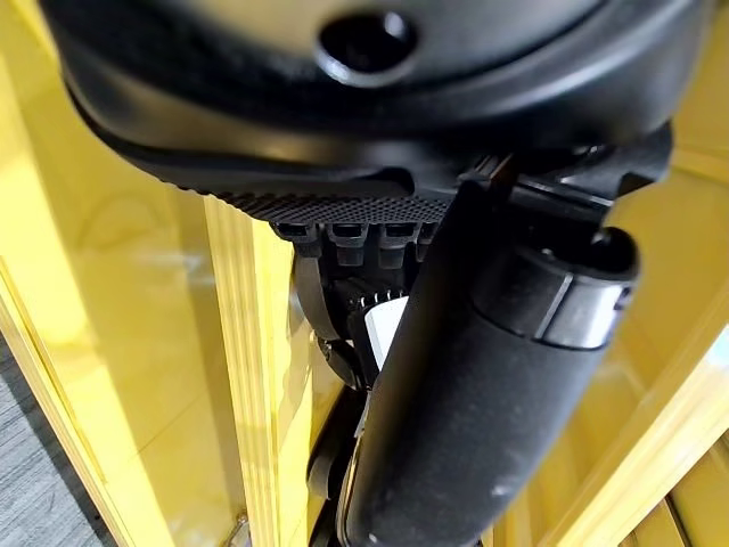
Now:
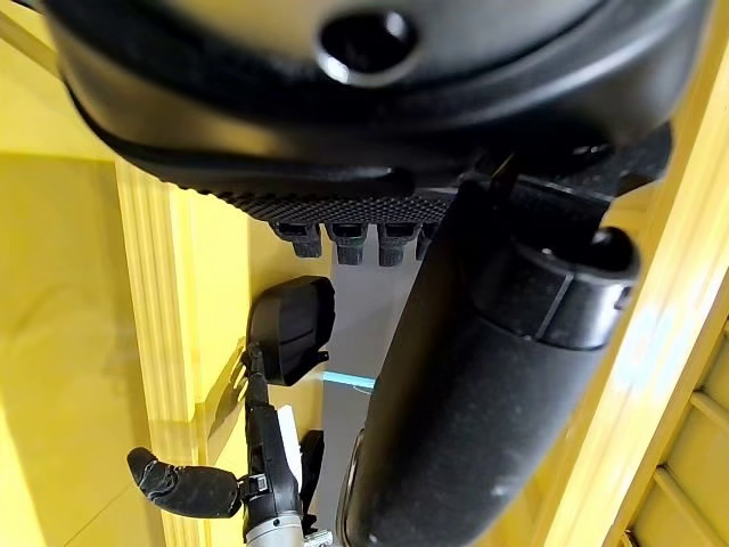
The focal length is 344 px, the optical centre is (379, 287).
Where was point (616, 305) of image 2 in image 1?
on the gripper
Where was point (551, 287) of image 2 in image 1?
on the gripper
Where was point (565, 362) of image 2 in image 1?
on the gripper
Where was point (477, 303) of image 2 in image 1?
on the gripper
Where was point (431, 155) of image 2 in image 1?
on the gripper
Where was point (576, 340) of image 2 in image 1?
on the gripper
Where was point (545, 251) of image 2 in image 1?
on the gripper
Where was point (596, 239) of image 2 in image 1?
on the gripper
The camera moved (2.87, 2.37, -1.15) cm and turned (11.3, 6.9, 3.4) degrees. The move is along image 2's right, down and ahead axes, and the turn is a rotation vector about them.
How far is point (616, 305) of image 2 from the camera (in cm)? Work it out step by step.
Same point in image 1: it moves with the camera, so can't triangulate
Depth ≈ 5.8 cm
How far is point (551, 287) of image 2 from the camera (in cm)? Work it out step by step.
Same point in image 1: it moves with the camera, so can't triangulate
Depth ≈ 5.5 cm
